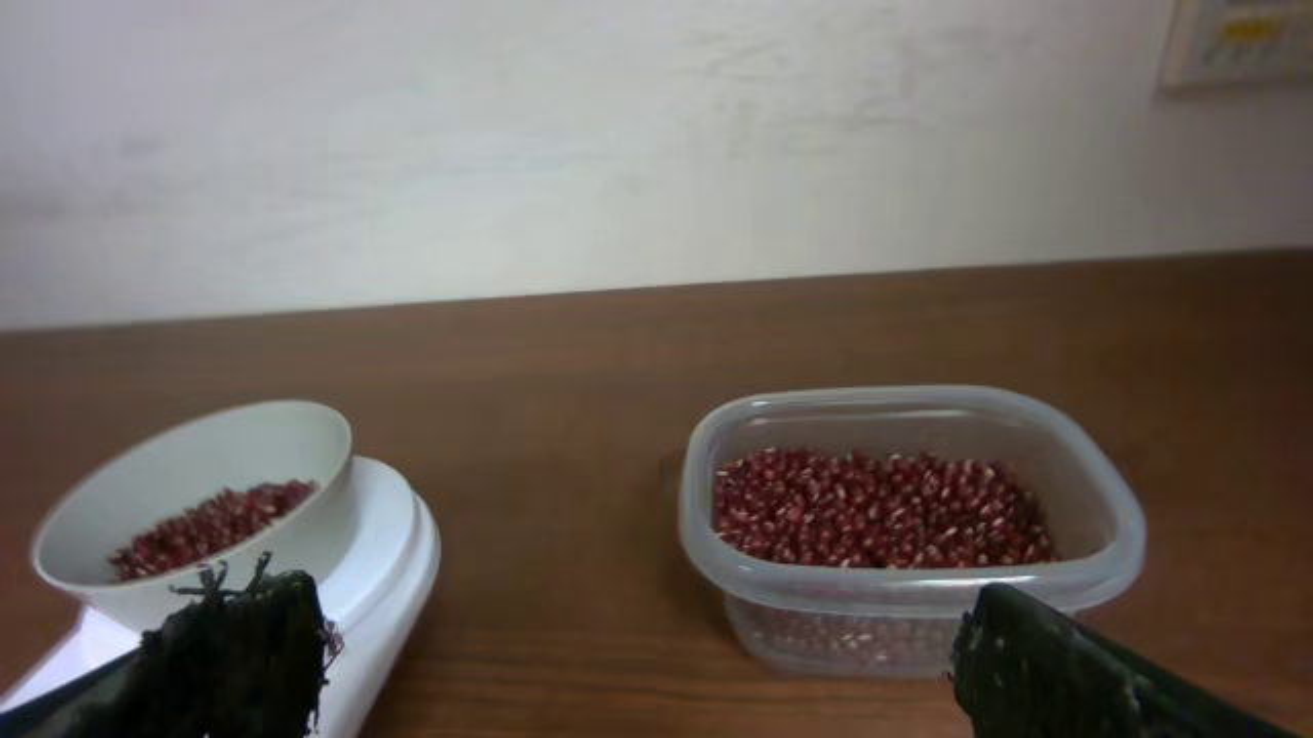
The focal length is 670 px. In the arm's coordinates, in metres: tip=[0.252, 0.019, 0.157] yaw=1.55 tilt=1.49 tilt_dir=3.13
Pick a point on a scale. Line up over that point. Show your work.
Scale: pixel (376, 587)
Where the gripper would land: below the picture
Gap right in the picture ≈ -0.138 m
Gap up in the picture ≈ 0.138 m
Picture right, in the arm's axes = (cos(yaw), sin(yaw)) = (cos(1.55), sin(1.55)) = (0.021, 1.000)
Picture up, in the arm's axes = (-sin(yaw), cos(yaw)) = (-1.000, 0.021)
Move = gap right · picture right + gap up · picture up = -0.138 · (0.021, 1.000) + 0.138 · (-1.000, 0.021) = (-0.141, -0.135) m
New position = tip + move = (0.252, 0.019) + (-0.141, -0.135) = (0.111, -0.116) m
Length of the move = √((-0.141)² + (-0.135)²) = 0.195 m
Lined up already (within 0.02 m)? 0.195 ≥ 0.02, so no
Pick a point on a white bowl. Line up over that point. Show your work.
White bowl: pixel (271, 441)
Where the gripper would land: below the picture
Gap right in the picture ≈ -0.206 m
Gap up in the picture ≈ 0.207 m
Picture right, in the arm's axes = (cos(yaw), sin(yaw)) = (cos(1.55), sin(1.55)) = (0.021, 1.000)
Picture up, in the arm's axes = (-sin(yaw), cos(yaw)) = (-1.000, 0.021)
Move = gap right · picture right + gap up · picture up = -0.206 · (0.021, 1.000) + 0.207 · (-1.000, 0.021) = (-0.211, -0.202) m
New position = tip + move = (0.252, 0.019) + (-0.211, -0.202) = (0.041, -0.183) m
Length of the move = √((-0.211)² + (-0.202)²) = 0.292 m
Lined up already (within 0.02 m)? 0.292 ≥ 0.02, so no
